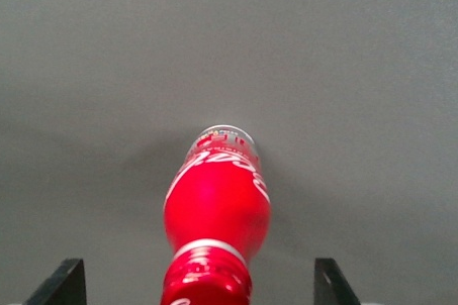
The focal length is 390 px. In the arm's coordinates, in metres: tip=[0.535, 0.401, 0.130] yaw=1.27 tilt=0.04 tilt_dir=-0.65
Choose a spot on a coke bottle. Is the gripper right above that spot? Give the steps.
Coke bottle: pixel (213, 233)
Where the gripper would land: (195, 265)
Offset right in the picture ≈ 0.008 m
Offset up in the picture ≈ 0.012 m
Picture right, in the arm's axes = (cos(yaw), sin(yaw)) = (cos(1.27), sin(1.27)) = (0.296, 0.955)
Picture up, in the arm's axes = (-sin(yaw), cos(yaw)) = (-0.955, 0.296)
Move = offset right × picture right + offset up × picture up = 0.008 × (0.296, 0.955) + 0.012 × (-0.955, 0.296) = (-0.009, 0.011) m
Goal = tip + move = (0.535, 0.401) + (-0.009, 0.011) = (0.526, 0.412) m
Distance to move = √((-0.009)² + 0.011²) = 0.014 m
Lined up (within 0.02 m)? 0.014 < 0.02, so yes
